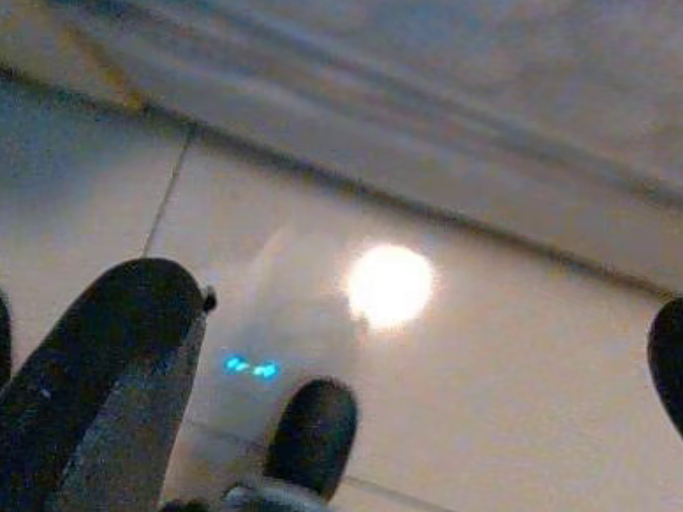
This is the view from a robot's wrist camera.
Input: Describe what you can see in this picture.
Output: Dark, rounded gripper parts are in front of a pale tiled floor with a bright white glare and small cyan lights reflected on it, and a blurry greyish surface runs across the top.
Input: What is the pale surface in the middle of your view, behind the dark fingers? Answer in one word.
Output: Floor
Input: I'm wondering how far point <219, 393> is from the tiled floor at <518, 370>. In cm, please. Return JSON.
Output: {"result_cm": 27.3}
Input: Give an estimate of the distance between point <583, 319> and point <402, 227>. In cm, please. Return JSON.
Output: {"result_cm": 18.8}
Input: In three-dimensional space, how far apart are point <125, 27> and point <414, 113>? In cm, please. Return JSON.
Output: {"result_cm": 17.3}
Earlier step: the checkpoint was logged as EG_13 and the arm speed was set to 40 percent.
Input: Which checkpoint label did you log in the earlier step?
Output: The checkpoint was logged as EG_13.
